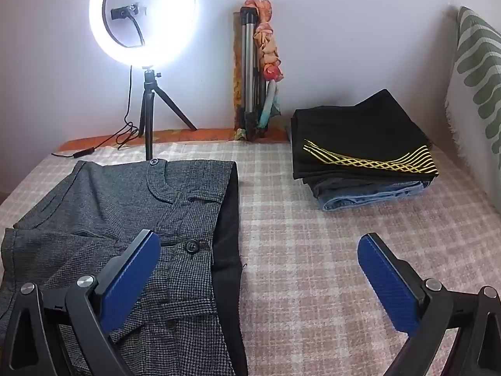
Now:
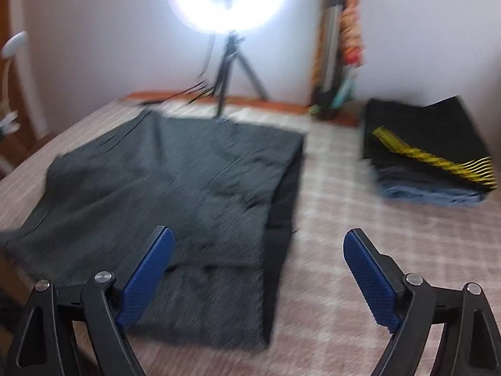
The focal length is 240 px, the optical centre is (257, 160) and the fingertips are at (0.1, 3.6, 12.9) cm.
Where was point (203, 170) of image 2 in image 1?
[144, 220]
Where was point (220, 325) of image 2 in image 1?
[197, 372]
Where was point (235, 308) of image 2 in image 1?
[205, 354]
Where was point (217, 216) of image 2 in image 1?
[167, 268]
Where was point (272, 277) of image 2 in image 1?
[231, 317]
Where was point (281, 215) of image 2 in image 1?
[227, 252]
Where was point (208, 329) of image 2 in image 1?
out of view
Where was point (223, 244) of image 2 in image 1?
[178, 296]
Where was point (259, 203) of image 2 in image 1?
[204, 245]
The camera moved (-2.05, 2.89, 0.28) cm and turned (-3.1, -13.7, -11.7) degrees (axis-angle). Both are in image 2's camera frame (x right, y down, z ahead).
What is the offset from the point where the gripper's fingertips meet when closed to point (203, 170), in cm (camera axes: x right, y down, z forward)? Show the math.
In image 1: (144, 220)
Lens distortion: too large to triangulate
Estimated depth: about 35.2 cm
Right of the camera: about -8.1 cm
Down from the camera: about 1.4 cm
Offset = (right, down, depth) - fingertips = (-8.1, 1.4, 35.2) - (0.1, 3.6, 12.9) = (-8.2, -2.2, 22.3) cm
Between the fingers? no
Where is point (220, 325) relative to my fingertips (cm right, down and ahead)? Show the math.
In image 1: (197, 372)
Lens distortion: too large to triangulate
Estimated depth: about 15.3 cm
Right of the camera: about -2.9 cm
Down from the camera: about 12.8 cm
Offset = (right, down, depth) - fingertips = (-2.9, 12.8, 15.3) - (0.1, 3.6, 12.9) = (-3.0, 9.2, 2.4) cm
Between the fingers? no
